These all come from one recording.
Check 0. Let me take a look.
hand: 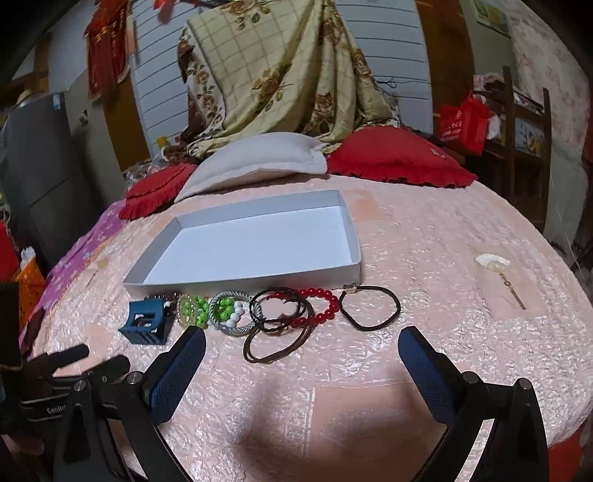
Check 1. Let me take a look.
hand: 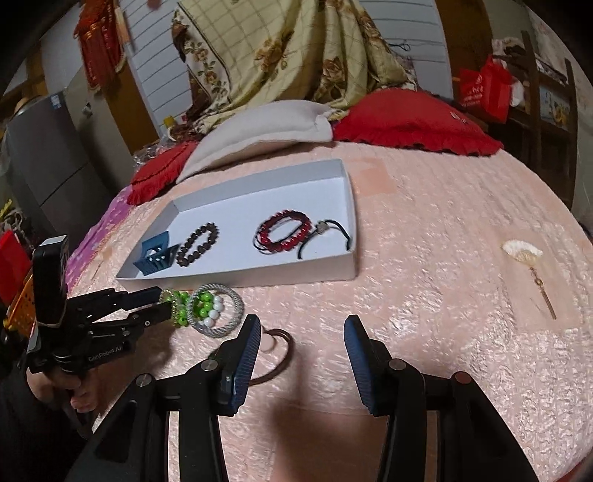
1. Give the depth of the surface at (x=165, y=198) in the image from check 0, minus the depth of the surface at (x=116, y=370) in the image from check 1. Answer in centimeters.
37.4 centimetres
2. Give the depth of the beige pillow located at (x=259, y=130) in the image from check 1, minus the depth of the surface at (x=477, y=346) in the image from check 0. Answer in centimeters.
28.8 centimetres
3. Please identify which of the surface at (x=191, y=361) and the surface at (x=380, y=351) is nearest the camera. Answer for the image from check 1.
The surface at (x=380, y=351)
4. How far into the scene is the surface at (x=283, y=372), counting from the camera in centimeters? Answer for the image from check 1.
15.7 centimetres
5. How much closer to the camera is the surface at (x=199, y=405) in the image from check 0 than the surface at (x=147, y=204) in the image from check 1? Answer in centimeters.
40.0 centimetres
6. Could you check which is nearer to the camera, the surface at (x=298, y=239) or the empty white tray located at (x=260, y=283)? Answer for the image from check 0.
The empty white tray located at (x=260, y=283)
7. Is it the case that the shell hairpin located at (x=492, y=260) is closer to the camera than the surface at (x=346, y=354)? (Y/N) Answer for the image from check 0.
N
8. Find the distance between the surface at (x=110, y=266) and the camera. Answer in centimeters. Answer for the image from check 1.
34.8 centimetres
